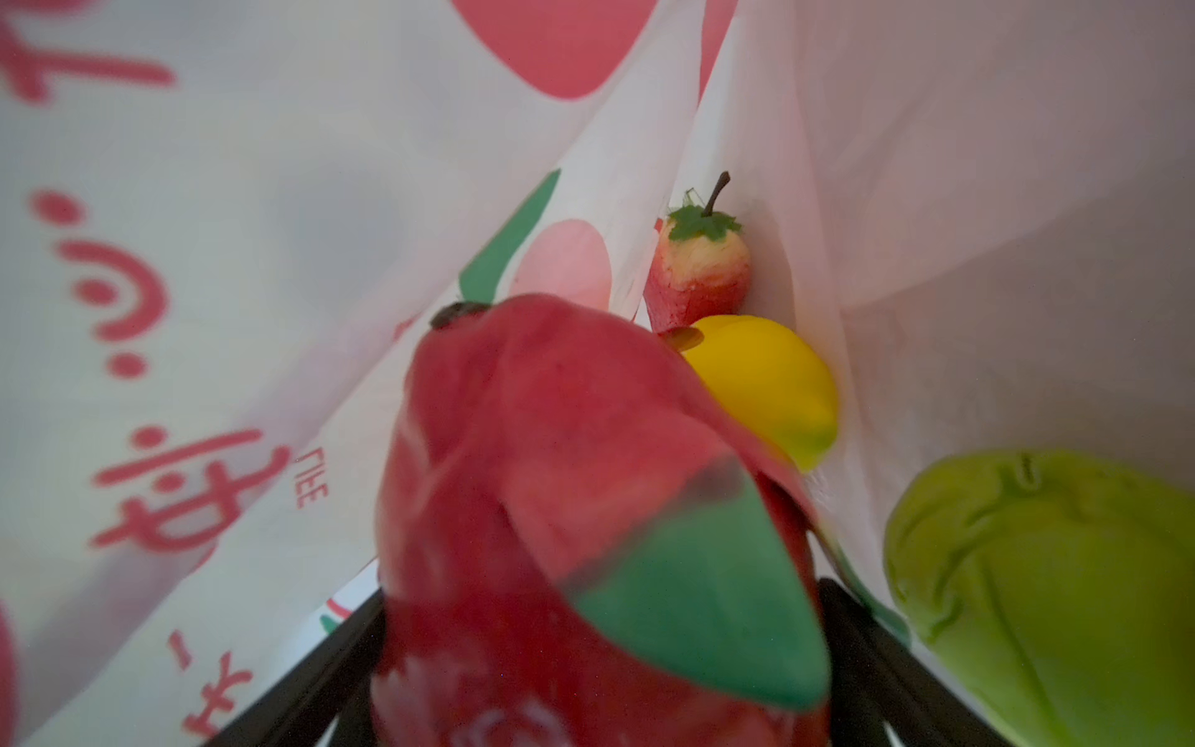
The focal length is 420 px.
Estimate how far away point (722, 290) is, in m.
0.193
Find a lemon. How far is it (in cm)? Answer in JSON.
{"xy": [763, 388], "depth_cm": 15.6}
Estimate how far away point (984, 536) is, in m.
0.104
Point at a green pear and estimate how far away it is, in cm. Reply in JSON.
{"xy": [1047, 596], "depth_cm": 8.9}
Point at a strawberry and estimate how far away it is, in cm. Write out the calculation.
Location: (701, 279)
Edge pixels: (654, 255), (750, 278)
Span in the image = √((750 - 654)² + (278 - 255)²) = 99 px
Real span ≈ 4.6 cm
Distance from the camera = focal length × real span / span in the image = 420 × 4.6 / 99 = 19.5 cm
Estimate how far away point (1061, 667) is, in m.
0.086
